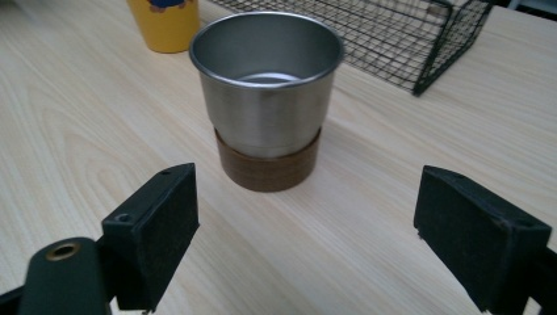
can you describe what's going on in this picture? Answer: a metal cup with a brown band around its base stands on a pale wooden table, between the two black fingers of a gripper. behind it are part of a yellow container and a black wire basket, both cut off by the top of the photo.
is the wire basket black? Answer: yes, it's black.
Let me know the depth of the steel cup at (x=267, y=99). (Unit: cm) Roughly is fine. Answer: 13
What's the spatial distance between the steel cup at (x=267, y=99) and point (x=435, y=181), in cm? Roughly is fine. Answer: 7
Compare the depth of point (x=79, y=50) and point (x=435, y=181); which is closer to the camera? Answer: point (x=435, y=181)
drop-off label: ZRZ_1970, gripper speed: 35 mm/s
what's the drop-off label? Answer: the drop-off label is ZRZ_1970.
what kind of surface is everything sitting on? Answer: it's a light wood-grain tabletop.
